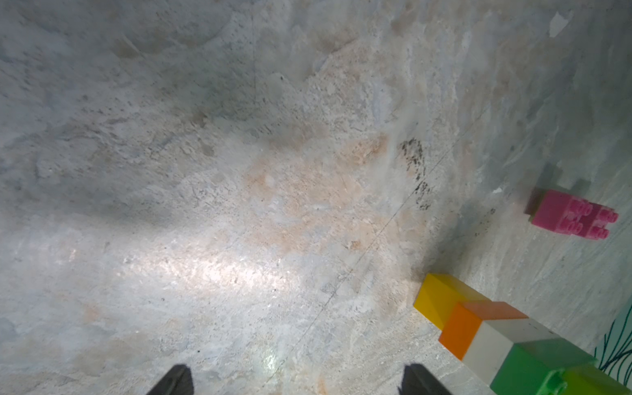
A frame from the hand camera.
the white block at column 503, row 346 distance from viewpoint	16.6 cm
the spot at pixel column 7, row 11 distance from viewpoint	8.9 cm
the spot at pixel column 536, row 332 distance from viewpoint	18.5 cm
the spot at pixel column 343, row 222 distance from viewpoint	17.8 cm
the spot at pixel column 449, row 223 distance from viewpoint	22.7 cm
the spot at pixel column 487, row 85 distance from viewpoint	20.1 cm
